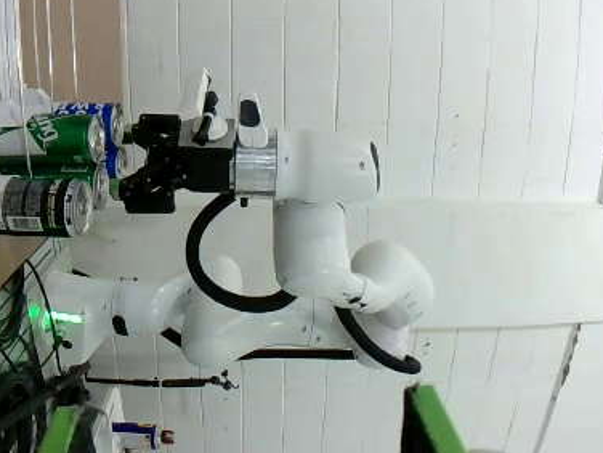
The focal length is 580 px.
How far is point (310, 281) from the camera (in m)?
0.700
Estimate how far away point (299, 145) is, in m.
0.667
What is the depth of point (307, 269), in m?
0.697
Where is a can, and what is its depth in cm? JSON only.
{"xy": [50, 137], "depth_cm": 55.6}
